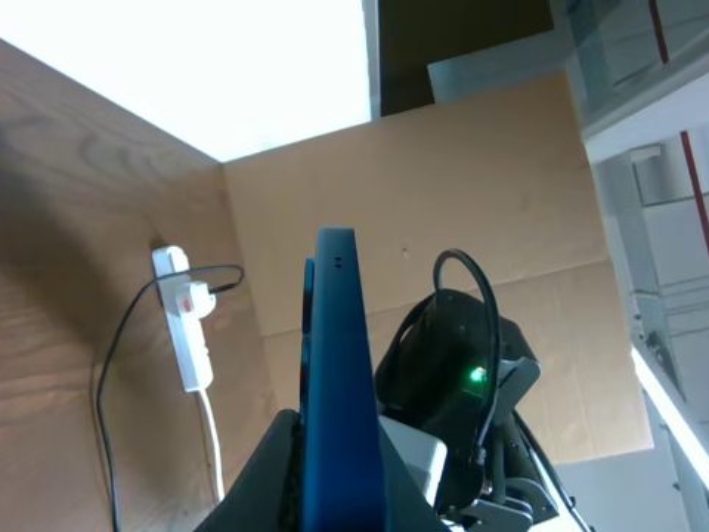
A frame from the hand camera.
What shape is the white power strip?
Long and rectangular

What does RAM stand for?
Random access memory

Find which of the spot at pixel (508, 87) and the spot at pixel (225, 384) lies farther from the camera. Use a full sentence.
Between the spot at pixel (508, 87) and the spot at pixel (225, 384), the greater distance from the camera belongs to the spot at pixel (508, 87).

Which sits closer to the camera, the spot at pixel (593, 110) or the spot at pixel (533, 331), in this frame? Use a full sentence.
Between the spot at pixel (593, 110) and the spot at pixel (533, 331), the one that comes first in depth is the spot at pixel (533, 331).

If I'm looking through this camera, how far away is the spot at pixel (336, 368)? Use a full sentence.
The spot at pixel (336, 368) lies at roughly 3.2 inches from the camera.

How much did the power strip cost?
Can't tell from the photo

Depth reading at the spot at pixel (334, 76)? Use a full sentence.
Measured from the camera, the spot at pixel (334, 76) is 30.0 inches away.

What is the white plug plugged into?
The white power strip

